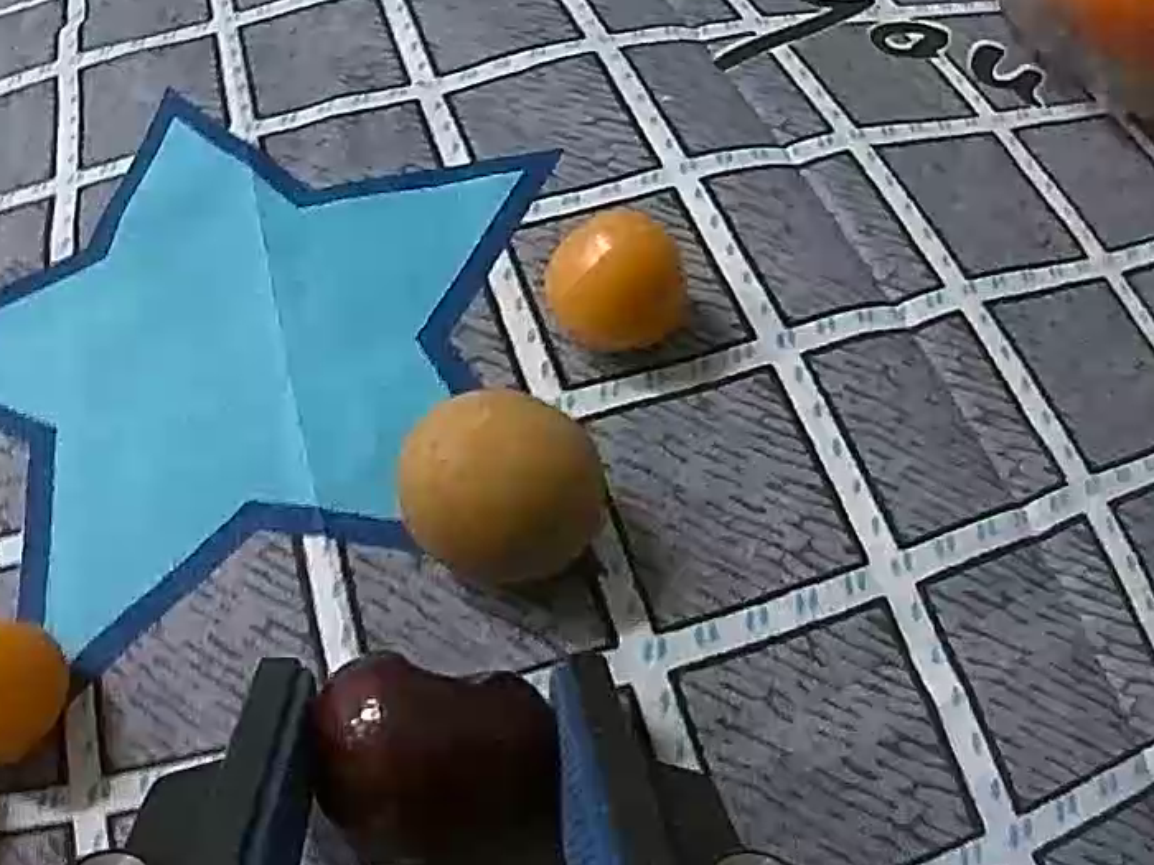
[request] Does a 57 millimetres opening suffice to grasp the tan round fruit near 501,493 across its width? (Y/N)
[reply] Y.
[request] Estimate how far from the lens the dark cherry near 427,768 is.
[reply] 108 millimetres.
